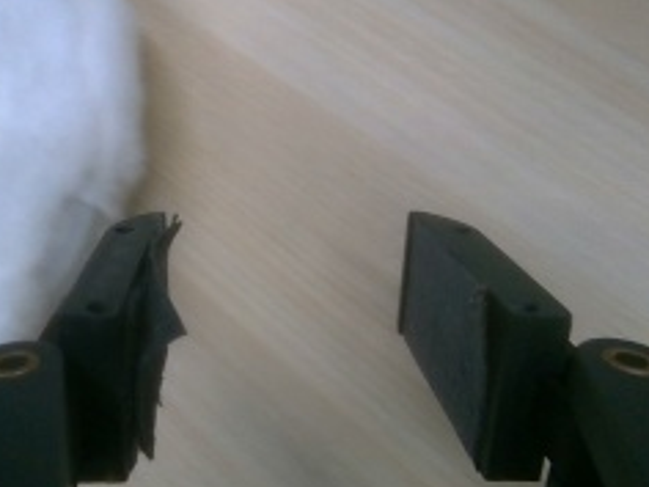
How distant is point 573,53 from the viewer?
0.145m

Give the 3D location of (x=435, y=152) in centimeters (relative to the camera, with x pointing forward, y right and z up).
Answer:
(14.7, 2.6, 2.2)

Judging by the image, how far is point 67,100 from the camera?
131 mm

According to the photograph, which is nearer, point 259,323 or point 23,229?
point 23,229

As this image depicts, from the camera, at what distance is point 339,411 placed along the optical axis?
0.469 feet

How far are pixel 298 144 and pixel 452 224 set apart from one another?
0.209ft

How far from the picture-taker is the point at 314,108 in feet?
0.501

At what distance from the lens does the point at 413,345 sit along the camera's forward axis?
103 millimetres

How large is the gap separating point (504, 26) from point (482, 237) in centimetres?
7.7

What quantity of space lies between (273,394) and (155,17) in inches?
4.29

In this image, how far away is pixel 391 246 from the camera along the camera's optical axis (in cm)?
14.6

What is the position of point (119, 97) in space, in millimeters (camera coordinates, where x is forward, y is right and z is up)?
(135, -48, 34)

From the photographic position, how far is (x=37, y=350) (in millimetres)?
65

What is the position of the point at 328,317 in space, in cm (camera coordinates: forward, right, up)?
(14.6, 0.1, -1.8)

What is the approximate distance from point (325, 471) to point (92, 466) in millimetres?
79

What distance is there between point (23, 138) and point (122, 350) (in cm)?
8.7

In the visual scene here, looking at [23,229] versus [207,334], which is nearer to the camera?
[23,229]

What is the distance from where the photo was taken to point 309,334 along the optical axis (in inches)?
5.76

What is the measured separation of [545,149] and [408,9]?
0.157ft

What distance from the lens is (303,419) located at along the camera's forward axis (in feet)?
0.472
